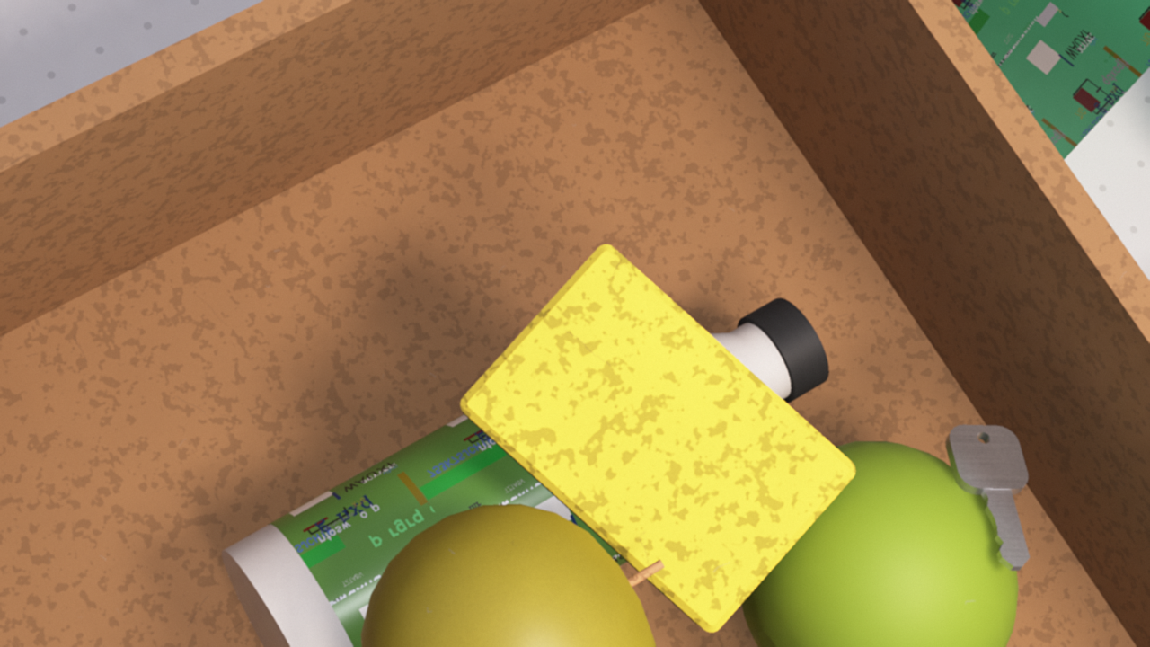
Tell me how far into the scene the point at (x=948, y=580) sits, measured from the camera.
A: 27.8 cm B: 40.9 cm C: 60.3 cm D: 18.9 cm
C
Say the depth of the sponge at (x=658, y=438).
A: 59.0 cm B: 13.5 cm C: 28.2 cm
A
I'd like the distance from the camera to the key at (x=993, y=481).
A: 62.2 cm B: 30.1 cm
A
I want to know how far the point at (x=811, y=252) is from the camera.
A: 270.3 cm B: 71.8 cm C: 524.2 cm D: 139.4 cm
B
